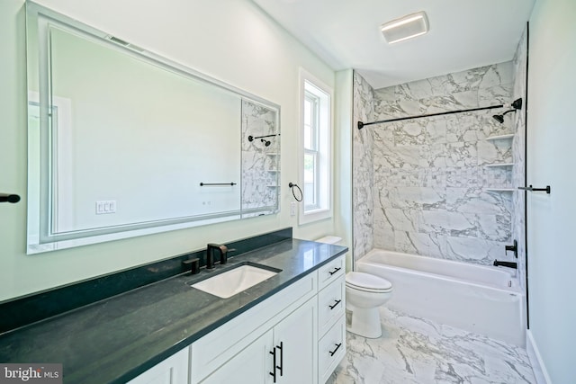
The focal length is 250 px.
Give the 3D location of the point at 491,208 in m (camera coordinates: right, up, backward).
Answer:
(2.37, -0.19, -2.91)

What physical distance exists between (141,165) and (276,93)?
1.26 meters

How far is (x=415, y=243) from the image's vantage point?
336 centimetres

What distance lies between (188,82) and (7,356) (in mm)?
1309

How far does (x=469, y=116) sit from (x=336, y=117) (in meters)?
1.63

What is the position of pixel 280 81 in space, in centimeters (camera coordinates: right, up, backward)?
(-6, 93, -211)

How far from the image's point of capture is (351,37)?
7.54ft

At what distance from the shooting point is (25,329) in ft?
2.69

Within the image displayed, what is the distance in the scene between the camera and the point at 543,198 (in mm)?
1653

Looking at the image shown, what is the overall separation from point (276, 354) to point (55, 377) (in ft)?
2.73

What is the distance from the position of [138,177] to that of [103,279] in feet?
1.51

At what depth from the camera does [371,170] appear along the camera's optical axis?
357cm

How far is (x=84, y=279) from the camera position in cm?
99

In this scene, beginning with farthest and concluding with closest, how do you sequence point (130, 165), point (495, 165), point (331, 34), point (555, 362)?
point (495, 165) → point (331, 34) → point (555, 362) → point (130, 165)

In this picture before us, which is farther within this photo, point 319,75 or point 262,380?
point 319,75

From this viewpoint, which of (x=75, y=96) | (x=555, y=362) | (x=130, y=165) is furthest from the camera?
(x=555, y=362)

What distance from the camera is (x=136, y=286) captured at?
1.14 m

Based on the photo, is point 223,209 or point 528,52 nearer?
point 223,209

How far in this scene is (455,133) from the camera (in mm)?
3113

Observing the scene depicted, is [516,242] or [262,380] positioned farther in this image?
[516,242]

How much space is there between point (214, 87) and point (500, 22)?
2444mm

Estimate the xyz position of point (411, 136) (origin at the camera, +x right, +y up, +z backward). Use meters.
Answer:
(1.68, 0.76, -3.39)

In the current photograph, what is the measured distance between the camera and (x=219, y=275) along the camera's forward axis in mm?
1392
